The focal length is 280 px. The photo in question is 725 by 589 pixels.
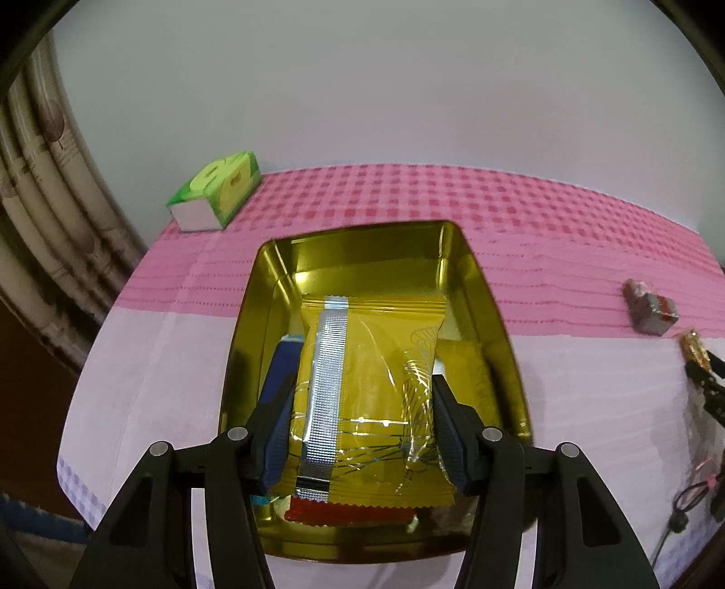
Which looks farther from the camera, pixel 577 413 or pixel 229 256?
pixel 229 256

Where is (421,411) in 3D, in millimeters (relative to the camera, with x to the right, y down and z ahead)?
(22, 40, 99)

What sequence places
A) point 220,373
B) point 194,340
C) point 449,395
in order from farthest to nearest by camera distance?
point 194,340 → point 220,373 → point 449,395

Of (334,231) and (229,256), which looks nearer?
(334,231)

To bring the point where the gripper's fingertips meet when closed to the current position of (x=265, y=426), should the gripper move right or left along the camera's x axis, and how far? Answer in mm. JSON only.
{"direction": "left", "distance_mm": 31}

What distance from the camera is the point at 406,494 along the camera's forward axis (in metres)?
0.09

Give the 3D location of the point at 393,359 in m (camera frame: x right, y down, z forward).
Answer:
(0.012, 0.021, 0.110)

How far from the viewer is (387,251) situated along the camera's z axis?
25.0 cm

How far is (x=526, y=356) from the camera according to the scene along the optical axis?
19.2 centimetres

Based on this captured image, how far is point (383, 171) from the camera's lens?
38.1cm

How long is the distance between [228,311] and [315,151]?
29.7 cm

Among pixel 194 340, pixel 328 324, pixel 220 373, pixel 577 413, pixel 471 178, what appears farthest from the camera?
pixel 471 178

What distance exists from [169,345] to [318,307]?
217 mm

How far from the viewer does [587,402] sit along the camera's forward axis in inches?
6.26

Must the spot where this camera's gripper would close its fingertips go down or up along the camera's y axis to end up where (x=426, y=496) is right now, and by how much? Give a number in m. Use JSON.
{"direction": "down", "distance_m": 0.038}

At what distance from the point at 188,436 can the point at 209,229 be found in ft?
0.93

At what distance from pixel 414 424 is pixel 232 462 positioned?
65 millimetres

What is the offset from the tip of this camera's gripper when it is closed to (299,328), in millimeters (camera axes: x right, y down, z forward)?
(-53, -16, 100)

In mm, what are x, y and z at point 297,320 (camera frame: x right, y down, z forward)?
(-57, 12, 236)

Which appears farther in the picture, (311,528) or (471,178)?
(471,178)

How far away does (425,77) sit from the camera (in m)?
0.28

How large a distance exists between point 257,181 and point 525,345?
433 mm

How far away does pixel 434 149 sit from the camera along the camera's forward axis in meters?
0.37

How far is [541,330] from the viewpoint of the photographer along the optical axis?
0.20 metres

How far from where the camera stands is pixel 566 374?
0.580ft

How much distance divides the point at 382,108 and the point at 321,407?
396 mm

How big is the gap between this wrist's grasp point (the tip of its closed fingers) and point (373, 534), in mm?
108
